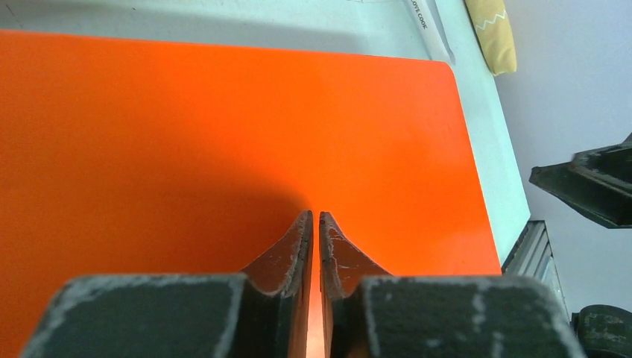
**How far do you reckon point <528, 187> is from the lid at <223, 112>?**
Around 71.3 cm.

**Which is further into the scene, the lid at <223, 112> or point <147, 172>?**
The lid at <223, 112>.

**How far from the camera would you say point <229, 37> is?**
Around 21.5 cm.

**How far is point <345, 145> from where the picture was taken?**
Around 17.9 cm.

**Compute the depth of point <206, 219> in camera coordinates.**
Around 13.1 cm.

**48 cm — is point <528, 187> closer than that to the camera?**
No.

